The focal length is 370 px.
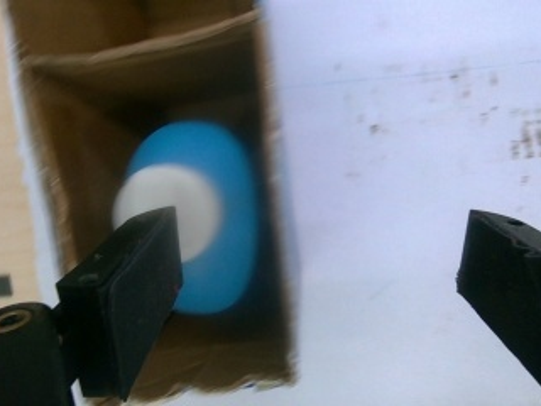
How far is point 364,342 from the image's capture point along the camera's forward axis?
320mm

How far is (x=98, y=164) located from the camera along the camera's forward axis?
0.195 metres

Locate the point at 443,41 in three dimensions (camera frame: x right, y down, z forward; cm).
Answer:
(14.0, -13.0, 28.9)

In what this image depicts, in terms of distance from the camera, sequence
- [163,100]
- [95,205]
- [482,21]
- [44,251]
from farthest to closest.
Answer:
[44,251], [482,21], [163,100], [95,205]

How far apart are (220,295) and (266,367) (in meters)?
0.040

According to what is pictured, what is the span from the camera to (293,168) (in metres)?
0.307

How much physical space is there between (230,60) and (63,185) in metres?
0.098

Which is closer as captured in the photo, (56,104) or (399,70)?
(56,104)

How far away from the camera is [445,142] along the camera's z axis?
29.7 centimetres

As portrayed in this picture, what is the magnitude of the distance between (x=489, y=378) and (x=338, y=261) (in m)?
0.172

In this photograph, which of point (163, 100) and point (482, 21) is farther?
point (482, 21)

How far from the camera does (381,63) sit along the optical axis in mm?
294

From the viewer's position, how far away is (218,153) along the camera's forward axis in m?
0.157

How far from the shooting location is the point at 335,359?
1.062 feet

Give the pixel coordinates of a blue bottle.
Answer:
(215, 210)

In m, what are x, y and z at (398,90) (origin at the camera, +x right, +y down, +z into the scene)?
(0.104, -0.092, 0.295)

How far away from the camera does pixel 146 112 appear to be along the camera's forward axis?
26.2cm

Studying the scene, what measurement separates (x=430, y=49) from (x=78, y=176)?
10.69 inches
